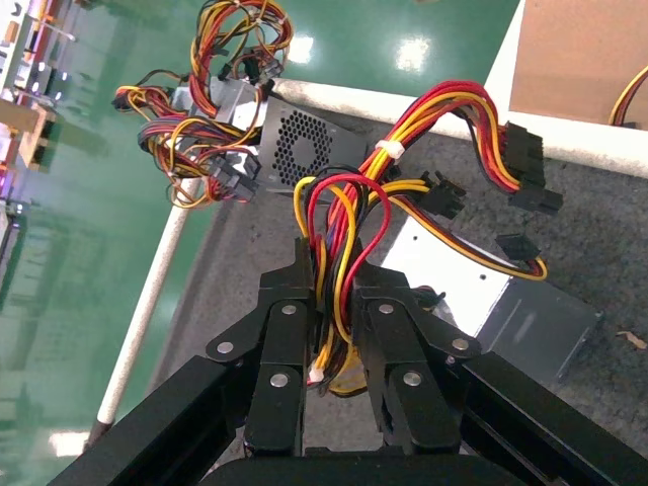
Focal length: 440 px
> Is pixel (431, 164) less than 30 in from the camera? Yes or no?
Yes.
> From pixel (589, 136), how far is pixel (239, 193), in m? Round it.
0.29 m or so.
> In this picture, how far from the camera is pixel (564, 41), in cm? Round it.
The depth is 35 cm.
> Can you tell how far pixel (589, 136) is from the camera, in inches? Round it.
It's 12 in away.
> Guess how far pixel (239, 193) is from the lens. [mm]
Depth: 432 mm.
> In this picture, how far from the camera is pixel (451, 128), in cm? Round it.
Depth: 39 cm.
